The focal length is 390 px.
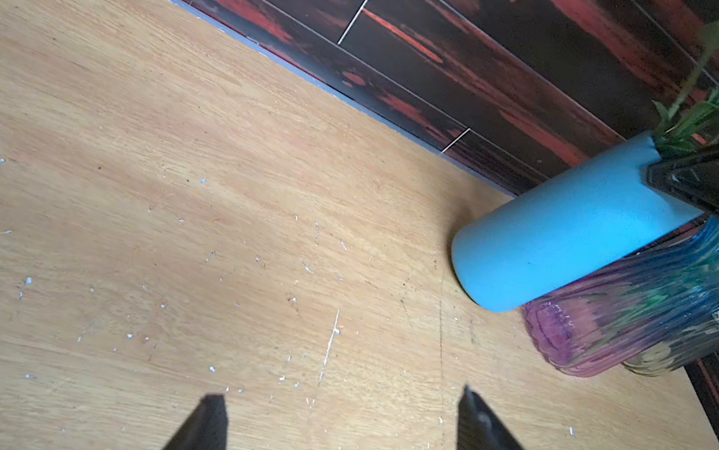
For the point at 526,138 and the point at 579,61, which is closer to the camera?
the point at 579,61

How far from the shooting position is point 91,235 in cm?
24.6

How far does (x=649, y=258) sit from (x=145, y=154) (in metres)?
0.457

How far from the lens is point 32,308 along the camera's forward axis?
212mm

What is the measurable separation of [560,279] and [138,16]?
462 mm

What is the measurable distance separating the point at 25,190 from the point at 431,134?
46.1cm

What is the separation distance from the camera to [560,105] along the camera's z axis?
1.701 ft

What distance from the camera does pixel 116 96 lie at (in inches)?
11.84

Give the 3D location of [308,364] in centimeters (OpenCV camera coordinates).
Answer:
(-3.9, 9.6, 29.8)

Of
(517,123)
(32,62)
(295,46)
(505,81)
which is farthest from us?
(517,123)

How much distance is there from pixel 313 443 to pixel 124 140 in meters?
0.251

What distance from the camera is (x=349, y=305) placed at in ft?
1.129

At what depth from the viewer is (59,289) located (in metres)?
0.224

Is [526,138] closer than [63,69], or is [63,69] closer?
[63,69]

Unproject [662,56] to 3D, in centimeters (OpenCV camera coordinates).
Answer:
(35.3, -18.7, 46.7)

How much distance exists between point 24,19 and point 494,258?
17.85 inches

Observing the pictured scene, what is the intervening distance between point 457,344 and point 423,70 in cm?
29.8

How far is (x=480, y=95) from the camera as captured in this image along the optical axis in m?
0.506

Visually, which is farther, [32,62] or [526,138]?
[526,138]

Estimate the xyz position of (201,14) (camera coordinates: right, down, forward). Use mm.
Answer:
(-179, -223, 410)

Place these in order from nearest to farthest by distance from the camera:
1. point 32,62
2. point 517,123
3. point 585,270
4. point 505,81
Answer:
1. point 32,62
2. point 585,270
3. point 505,81
4. point 517,123

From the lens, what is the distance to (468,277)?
0.416 metres

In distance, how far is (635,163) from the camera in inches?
12.51
